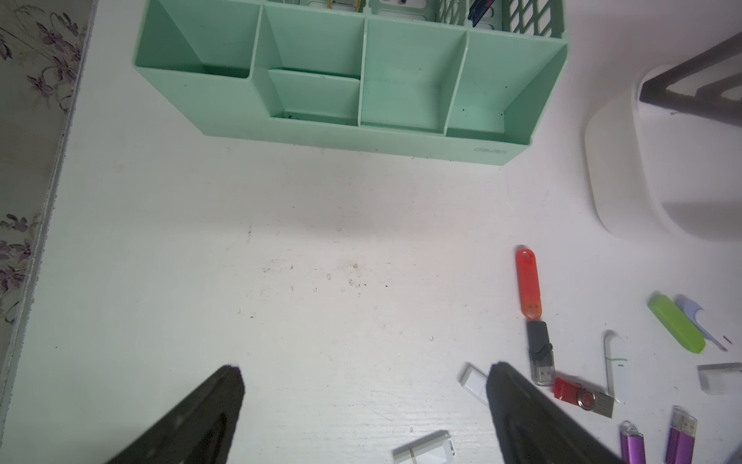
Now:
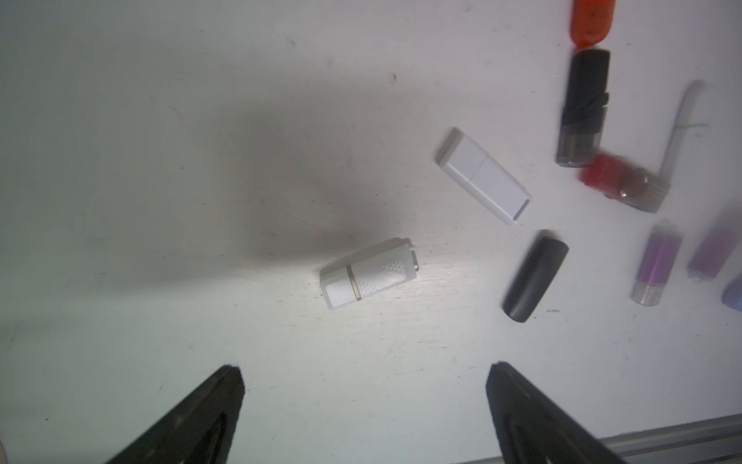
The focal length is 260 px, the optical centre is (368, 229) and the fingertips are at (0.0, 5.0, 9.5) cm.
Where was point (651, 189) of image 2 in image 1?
[600, 402]
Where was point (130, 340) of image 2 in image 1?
out of view
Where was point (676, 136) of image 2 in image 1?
[608, 365]
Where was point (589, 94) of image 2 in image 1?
[540, 344]
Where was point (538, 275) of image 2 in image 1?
out of view
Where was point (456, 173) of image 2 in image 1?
[471, 390]
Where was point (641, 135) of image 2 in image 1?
[586, 364]
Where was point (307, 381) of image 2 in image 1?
out of view
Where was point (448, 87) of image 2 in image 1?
[460, 341]
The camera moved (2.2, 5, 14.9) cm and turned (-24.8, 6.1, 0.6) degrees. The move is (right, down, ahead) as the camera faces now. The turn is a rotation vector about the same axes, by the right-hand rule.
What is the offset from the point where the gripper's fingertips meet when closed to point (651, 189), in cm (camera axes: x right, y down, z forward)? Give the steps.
Same point in image 1: (600, 402)
Lens distortion: small
Without the rotation = (600, 402) rotated by (24.8, -6.1, -0.6) degrees = (526, 261)
Shift in x = 526 − 651 = -125 px
Pixels from centre = 526 − 368 = 158 px
Depth = (focal length × move right − pixels from centre × move ahead) ÷ shift = (260 × 2.2 − 158 × 14.9) ÷ (-125) = (572 − 2354.2) ÷ (-125) = -1782.2 ÷ (-125) = 14.3 cm
Right of the camera ≈ 15.6 cm
Down from the camera ≈ -2.0 cm
Offset = (right, down, depth) − fingertips = (15.6, -2.0, 14.3) − (0.0, 5.0, 9.5) = (15.6, -7.0, 4.8) cm
Would closing now pinch that exact spot? no
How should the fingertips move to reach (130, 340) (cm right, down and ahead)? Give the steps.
Same point in image 1: out of view, so can't triangulate
Estimated depth ≈ 13.4 cm
Right of the camera ≈ -12.3 cm
Down from the camera ≈ 5.4 cm
Offset = (right, down, depth) − fingertips = (-12.3, 5.4, 13.4) − (0.0, 5.0, 9.5) = (-12.3, 0.4, 3.9) cm
Would closing now pinch that exact spot? no
